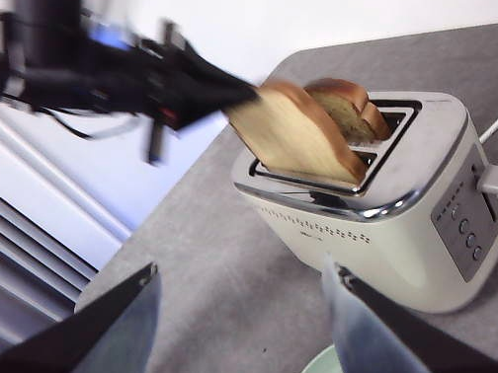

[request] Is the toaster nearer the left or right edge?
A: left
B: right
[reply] B: right
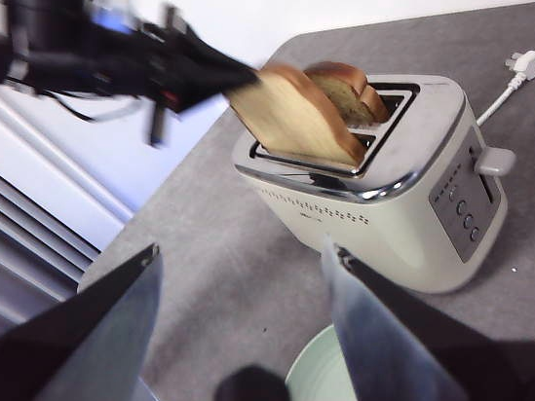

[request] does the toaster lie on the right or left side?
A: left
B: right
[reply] B: right
